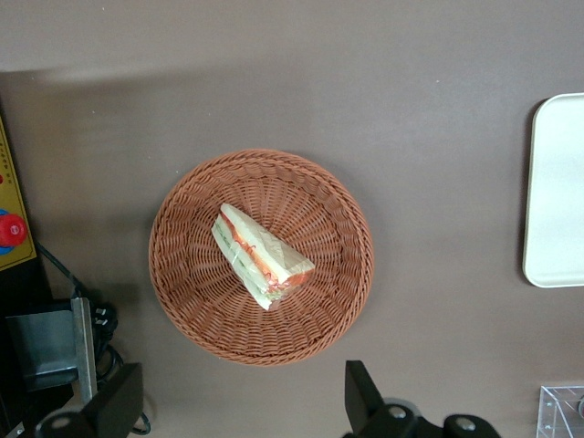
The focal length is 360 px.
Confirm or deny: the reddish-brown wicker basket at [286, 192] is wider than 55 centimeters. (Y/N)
N.
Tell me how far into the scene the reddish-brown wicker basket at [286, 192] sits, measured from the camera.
47.9 centimeters.
